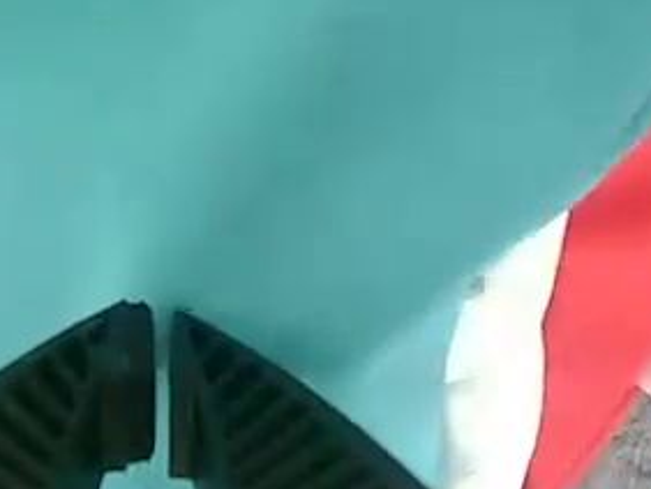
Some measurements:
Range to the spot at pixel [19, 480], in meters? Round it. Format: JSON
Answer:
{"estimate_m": 0.10}
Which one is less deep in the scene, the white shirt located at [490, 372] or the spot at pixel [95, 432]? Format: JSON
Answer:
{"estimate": "spot at pixel [95, 432]"}
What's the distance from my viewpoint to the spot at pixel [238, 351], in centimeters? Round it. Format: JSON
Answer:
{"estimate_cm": 12}
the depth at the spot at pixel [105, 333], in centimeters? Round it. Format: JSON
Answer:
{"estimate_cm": 12}
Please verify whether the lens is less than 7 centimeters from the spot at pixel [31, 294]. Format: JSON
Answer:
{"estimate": false}
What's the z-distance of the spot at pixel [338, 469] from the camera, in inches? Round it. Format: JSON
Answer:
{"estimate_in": 4}
